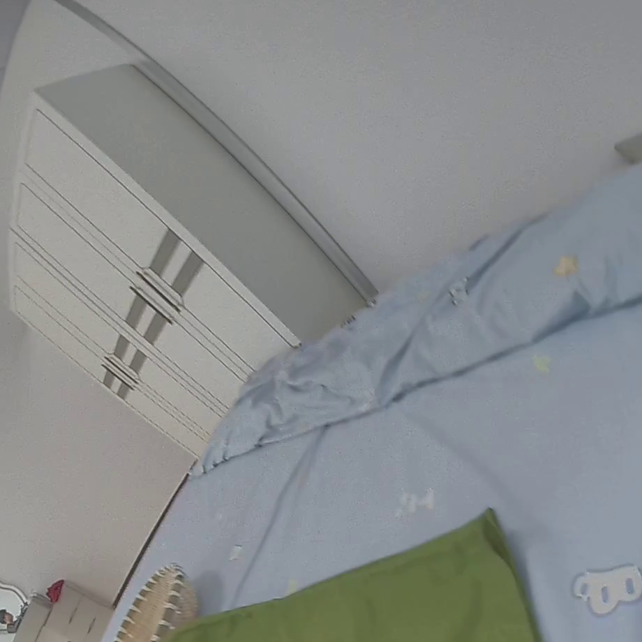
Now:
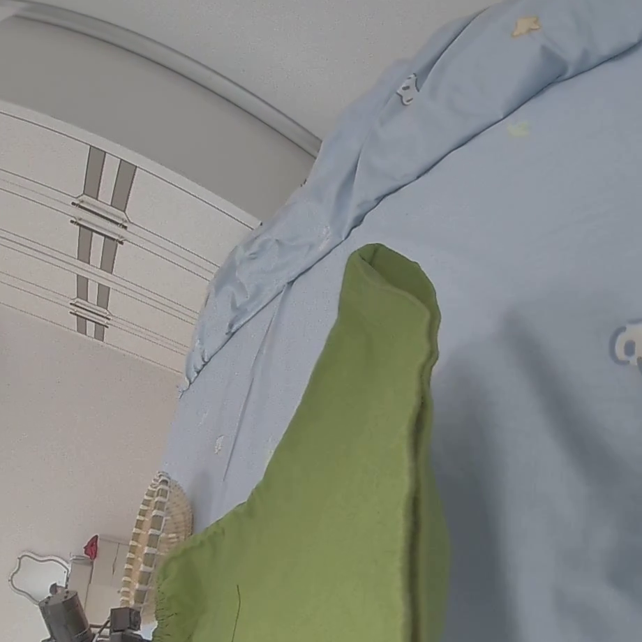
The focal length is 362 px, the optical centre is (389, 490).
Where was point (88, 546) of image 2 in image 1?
[51, 588]
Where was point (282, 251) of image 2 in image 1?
[324, 396]
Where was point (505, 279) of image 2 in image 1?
[510, 509]
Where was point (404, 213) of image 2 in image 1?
[439, 409]
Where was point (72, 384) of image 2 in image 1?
[83, 428]
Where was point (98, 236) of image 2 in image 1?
[151, 308]
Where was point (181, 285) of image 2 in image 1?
[214, 376]
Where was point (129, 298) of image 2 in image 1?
[162, 371]
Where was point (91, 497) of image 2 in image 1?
[69, 542]
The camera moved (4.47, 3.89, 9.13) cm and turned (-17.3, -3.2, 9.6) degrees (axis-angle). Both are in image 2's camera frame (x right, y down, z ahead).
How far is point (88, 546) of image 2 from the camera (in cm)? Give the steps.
In image 1: (51, 588)
Lens distortion: too large to triangulate
Depth by eye ≈ 254.1 cm
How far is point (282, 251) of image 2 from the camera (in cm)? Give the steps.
In image 1: (324, 396)
Lens distortion: too large to triangulate
Depth by eye ≈ 53.9 cm
